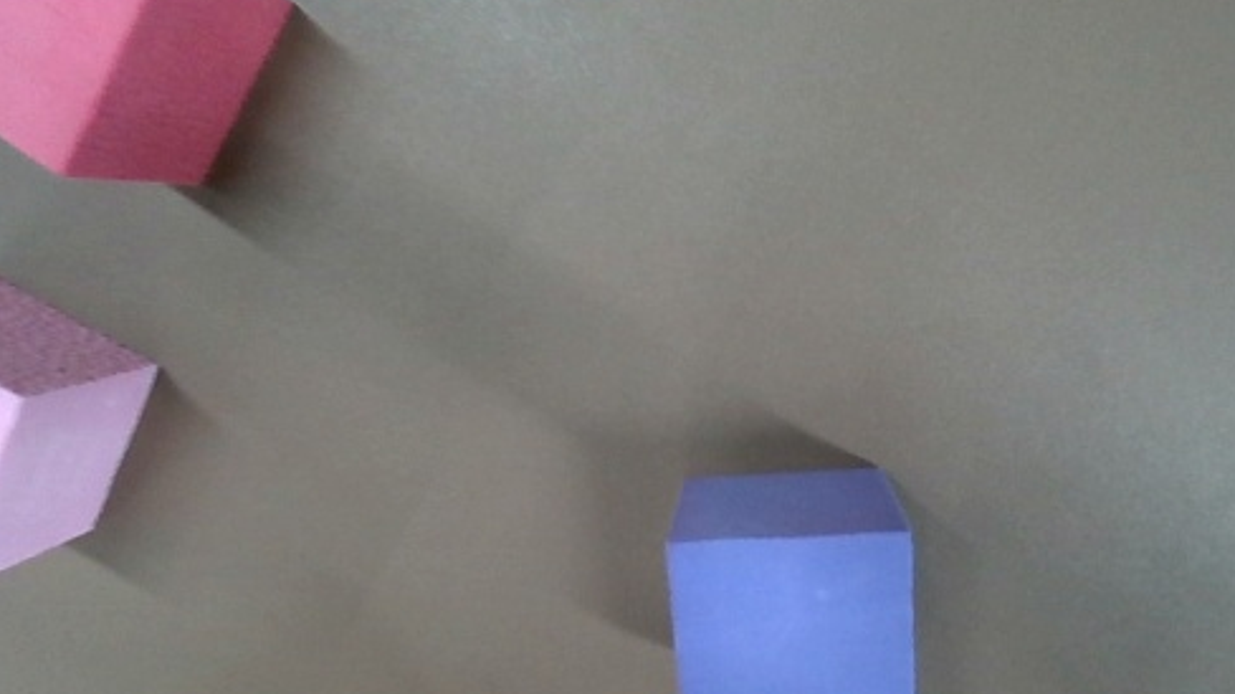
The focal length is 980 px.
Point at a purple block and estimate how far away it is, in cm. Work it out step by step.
Location: (788, 563)
Edge pixels: (673, 619), (911, 608)
Apparent size = √((911 − 673)² + (619 − 608)²) = 238 px
Actual size ≈ 5.9 cm
Distance from the camera = focal length × actual size ÷ apparent size = 980 × 5.9 ÷ 238 = 24.3 cm
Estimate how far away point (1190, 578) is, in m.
0.296
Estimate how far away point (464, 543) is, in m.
0.309
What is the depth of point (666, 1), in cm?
26.7
